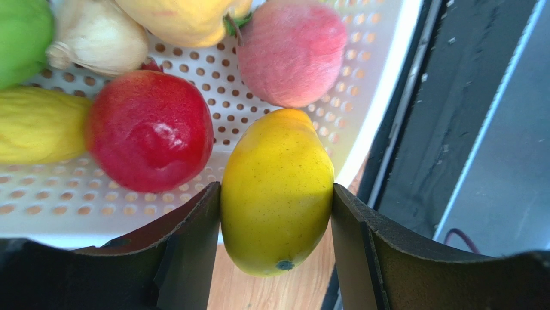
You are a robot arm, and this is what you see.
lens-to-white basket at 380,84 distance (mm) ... 174
